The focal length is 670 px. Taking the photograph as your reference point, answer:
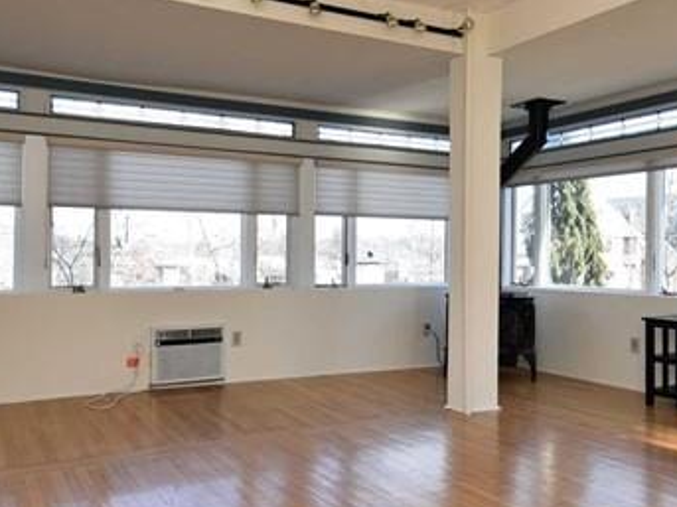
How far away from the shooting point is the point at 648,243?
18.8ft

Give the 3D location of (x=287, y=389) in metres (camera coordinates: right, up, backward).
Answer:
(-0.42, -1.11, -5.47)

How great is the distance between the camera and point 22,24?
4.05 meters

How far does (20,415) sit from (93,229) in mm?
1535

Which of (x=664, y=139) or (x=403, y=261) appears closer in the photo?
(x=664, y=139)

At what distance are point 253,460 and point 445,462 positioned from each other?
3.36ft

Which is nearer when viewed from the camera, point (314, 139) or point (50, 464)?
point (50, 464)

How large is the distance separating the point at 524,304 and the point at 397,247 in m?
1.38

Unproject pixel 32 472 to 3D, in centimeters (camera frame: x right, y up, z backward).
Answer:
(-154, -110, -334)

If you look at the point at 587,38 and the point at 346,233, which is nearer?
the point at 587,38

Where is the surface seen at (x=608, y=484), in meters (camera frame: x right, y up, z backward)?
(1.30, -1.12, -3.27)

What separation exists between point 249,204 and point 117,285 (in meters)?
1.30

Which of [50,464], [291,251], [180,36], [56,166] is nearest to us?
[50,464]

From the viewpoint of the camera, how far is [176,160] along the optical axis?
5574 millimetres

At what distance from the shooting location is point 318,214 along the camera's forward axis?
20.3 ft

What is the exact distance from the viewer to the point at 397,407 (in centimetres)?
488

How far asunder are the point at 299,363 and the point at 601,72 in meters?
3.45

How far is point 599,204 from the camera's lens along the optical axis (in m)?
6.18

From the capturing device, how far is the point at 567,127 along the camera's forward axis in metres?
6.44

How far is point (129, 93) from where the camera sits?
17.8 feet

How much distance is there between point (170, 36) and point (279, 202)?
6.64 feet

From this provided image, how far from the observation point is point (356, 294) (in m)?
6.32

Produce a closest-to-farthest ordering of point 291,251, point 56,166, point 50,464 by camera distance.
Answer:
1. point 50,464
2. point 56,166
3. point 291,251
